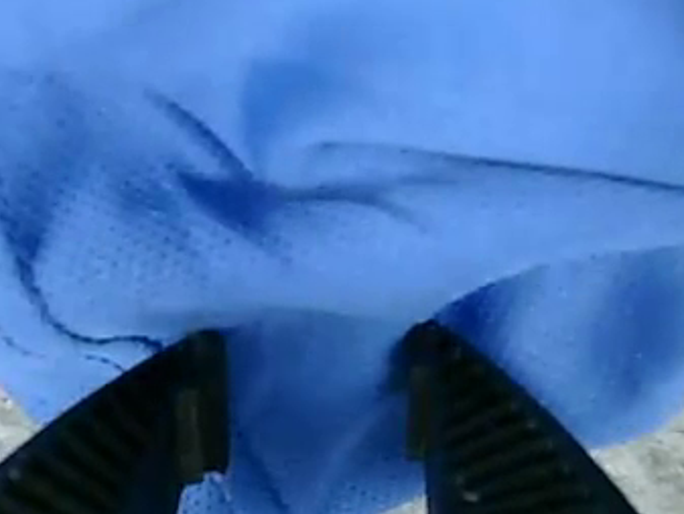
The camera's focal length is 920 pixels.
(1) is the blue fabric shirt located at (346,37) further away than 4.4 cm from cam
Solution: yes
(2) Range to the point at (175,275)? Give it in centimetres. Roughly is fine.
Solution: 11 cm
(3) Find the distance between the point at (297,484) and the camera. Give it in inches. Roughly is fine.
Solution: 5 in
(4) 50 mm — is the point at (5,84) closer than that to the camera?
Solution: no
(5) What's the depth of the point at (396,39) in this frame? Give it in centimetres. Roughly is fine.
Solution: 10 cm
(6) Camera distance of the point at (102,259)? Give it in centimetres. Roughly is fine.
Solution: 11 cm
